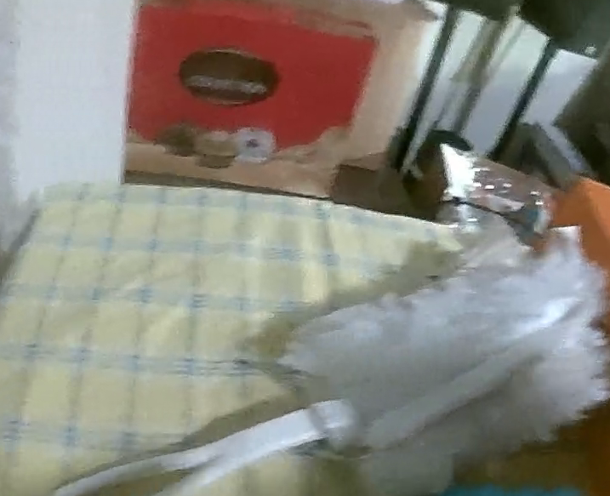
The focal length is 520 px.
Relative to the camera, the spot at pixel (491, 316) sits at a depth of 10 inches.
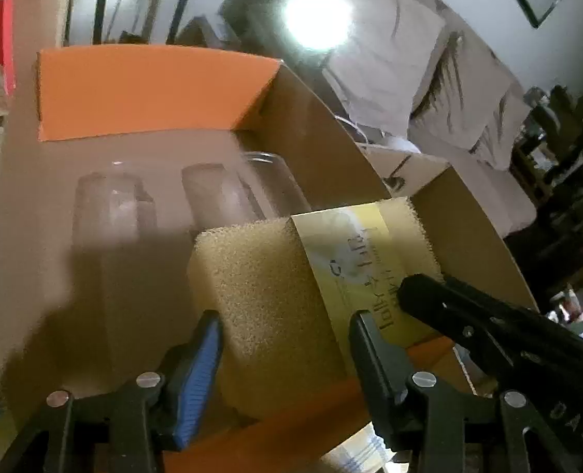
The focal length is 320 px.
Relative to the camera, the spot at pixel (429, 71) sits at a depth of 40 inches.
